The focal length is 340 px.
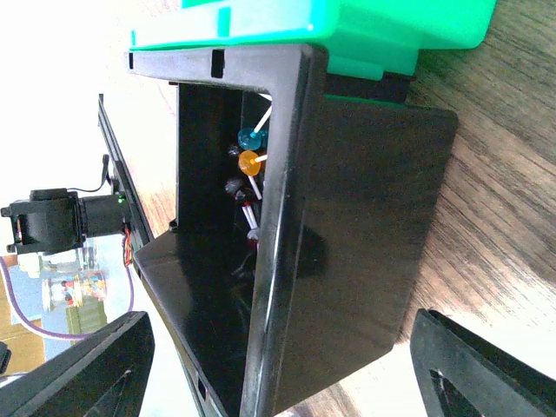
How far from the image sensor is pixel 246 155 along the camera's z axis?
21.1cm

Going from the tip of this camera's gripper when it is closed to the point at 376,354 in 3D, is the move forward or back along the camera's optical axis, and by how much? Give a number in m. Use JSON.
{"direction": "forward", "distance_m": 0.042}

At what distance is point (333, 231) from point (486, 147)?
0.062 meters

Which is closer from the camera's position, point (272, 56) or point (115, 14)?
point (272, 56)

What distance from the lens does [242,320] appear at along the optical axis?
16.5 cm

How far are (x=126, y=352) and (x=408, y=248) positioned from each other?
0.314ft

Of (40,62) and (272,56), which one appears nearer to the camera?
(272,56)

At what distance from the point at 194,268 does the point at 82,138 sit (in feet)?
2.238

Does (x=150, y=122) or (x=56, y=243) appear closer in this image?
(x=150, y=122)

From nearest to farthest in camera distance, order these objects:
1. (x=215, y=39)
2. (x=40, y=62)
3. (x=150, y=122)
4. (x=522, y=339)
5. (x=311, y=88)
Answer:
(x=311, y=88) → (x=215, y=39) → (x=522, y=339) → (x=150, y=122) → (x=40, y=62)

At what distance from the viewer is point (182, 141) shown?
8.57 inches

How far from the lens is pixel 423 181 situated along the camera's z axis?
0.112 metres

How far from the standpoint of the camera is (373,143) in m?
0.091

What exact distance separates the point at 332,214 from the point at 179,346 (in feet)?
0.338

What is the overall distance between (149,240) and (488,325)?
42.8 centimetres

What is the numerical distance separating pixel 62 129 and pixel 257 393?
0.784m

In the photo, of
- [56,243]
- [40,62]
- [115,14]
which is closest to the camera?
[56,243]

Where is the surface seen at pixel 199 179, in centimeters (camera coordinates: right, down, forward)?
(-5.3, -2.0, 23.3)

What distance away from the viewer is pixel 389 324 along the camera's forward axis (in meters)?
0.134

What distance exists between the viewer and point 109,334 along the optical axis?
0.076 meters

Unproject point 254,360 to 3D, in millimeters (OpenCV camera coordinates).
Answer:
(-6, 41, 90)

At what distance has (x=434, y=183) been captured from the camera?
0.117 meters

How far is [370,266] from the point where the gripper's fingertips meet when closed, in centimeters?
3.7

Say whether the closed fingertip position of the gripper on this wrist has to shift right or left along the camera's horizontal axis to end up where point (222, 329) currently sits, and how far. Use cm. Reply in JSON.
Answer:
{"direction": "left", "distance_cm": 2.6}

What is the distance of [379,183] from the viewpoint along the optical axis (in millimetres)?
99

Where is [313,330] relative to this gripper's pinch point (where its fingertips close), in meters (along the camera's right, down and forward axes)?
(0.010, 0.004, 0.011)

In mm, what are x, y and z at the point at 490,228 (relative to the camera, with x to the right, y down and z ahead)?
(72, 7, 112)
